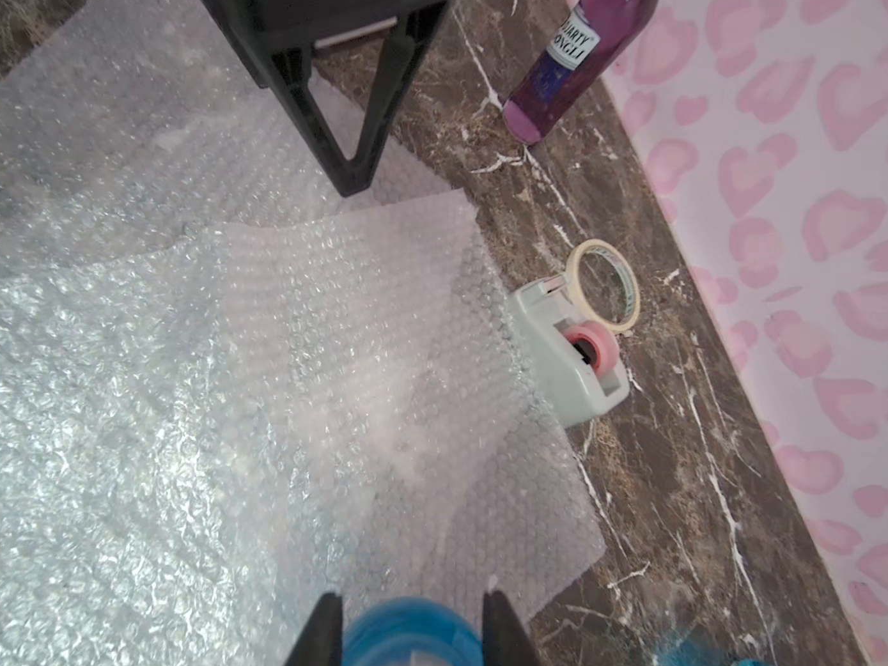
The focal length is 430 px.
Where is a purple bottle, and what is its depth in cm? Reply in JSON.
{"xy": [579, 41], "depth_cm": 35.2}
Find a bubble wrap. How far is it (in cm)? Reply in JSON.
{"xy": [106, 456], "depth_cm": 23.1}
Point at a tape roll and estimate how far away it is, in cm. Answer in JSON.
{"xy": [592, 246], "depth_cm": 43.7}
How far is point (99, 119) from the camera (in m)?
0.27
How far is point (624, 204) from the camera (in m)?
0.49
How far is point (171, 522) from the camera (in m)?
0.24
